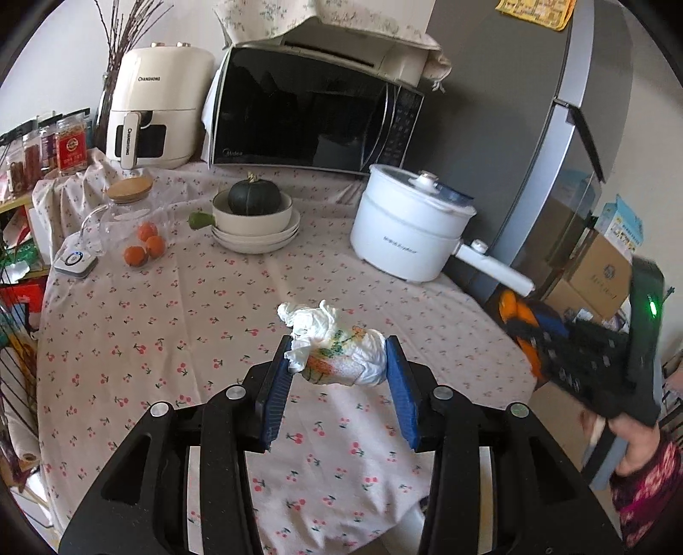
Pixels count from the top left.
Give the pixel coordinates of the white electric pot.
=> (410, 231)
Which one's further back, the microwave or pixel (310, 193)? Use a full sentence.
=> For the microwave versus pixel (310, 193), the deeper object is pixel (310, 193).
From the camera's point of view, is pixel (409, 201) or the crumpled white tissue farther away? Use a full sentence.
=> Of the crumpled white tissue and pixel (409, 201), the one farther from the camera is pixel (409, 201).
